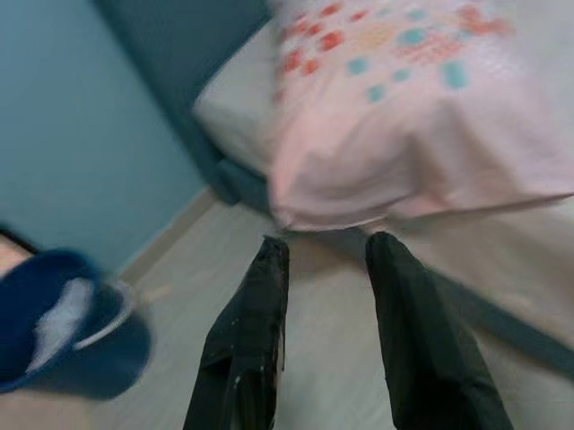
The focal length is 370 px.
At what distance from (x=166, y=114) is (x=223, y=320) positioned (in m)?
0.932

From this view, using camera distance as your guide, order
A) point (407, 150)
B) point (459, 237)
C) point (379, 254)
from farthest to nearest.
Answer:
point (459, 237), point (407, 150), point (379, 254)

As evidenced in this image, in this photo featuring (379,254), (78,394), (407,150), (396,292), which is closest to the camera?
(396,292)

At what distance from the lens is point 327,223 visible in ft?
1.792

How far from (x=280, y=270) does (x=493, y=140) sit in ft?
1.348

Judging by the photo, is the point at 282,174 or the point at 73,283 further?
the point at 73,283

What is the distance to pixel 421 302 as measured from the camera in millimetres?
71

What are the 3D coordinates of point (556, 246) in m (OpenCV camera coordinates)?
(0.326, 0.042, 0.448)

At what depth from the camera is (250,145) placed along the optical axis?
0.790m

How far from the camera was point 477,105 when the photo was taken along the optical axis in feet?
1.332

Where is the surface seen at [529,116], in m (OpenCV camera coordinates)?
(0.264, -0.106, 0.405)

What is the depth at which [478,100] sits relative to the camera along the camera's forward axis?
0.406 meters

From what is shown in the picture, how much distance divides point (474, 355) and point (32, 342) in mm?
1049

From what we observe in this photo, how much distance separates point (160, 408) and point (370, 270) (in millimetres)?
937

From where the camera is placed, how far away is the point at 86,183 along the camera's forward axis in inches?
33.72

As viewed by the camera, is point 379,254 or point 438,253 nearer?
point 379,254

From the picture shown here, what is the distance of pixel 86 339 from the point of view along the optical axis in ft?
2.319

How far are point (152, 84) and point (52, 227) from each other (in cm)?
40.6

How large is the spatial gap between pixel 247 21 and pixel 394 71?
24.58 inches

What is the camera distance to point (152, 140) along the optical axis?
93.7 cm

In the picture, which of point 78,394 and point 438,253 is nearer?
point 438,253

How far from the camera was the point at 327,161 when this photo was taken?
463 millimetres

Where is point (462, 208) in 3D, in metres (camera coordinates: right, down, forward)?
(0.225, -0.006, 0.481)
